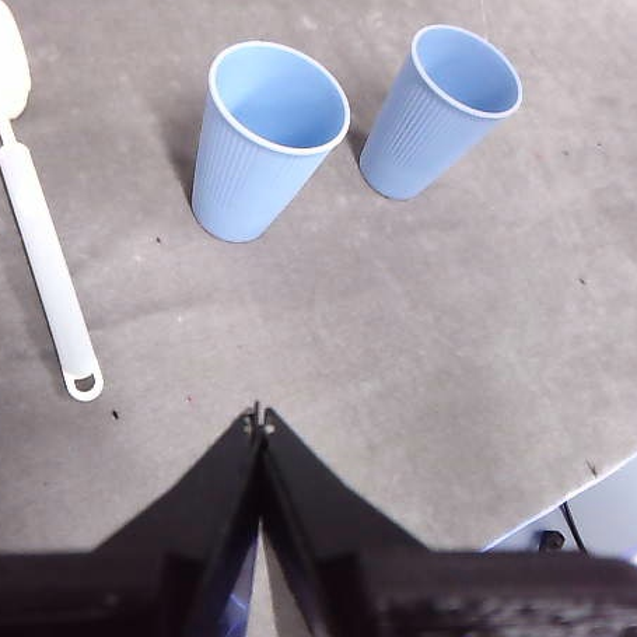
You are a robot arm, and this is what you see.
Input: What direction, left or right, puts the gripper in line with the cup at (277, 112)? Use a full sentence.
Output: Relative to my fingers, the cup at (277, 112) is on my right.
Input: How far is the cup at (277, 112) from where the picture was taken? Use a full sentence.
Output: The z-distance from the camera to the cup at (277, 112) is 40.4 centimetres.
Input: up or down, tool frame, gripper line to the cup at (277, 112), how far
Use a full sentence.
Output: In the eye-in-hand camera, the up/down gap between the gripper's aim and the cup at (277, 112) is 4.3 centimetres up.
